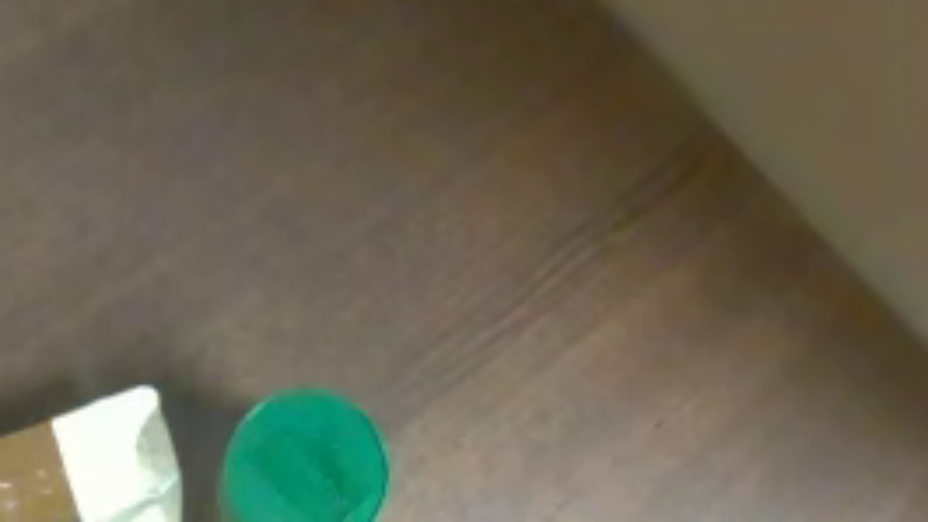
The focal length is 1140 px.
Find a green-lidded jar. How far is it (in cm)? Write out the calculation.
Position in the image: (306, 453)
Endpoints: (222, 479), (386, 479)
Apparent span = 386 − 222 = 164 px
Actual span ≈ 6.5 cm
Depth = focal length × actual span / apparent span = 1140 × 6.5 / 164 = 45.2 cm
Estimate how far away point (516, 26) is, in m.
0.670
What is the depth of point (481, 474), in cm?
54.8
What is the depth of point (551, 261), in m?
0.607
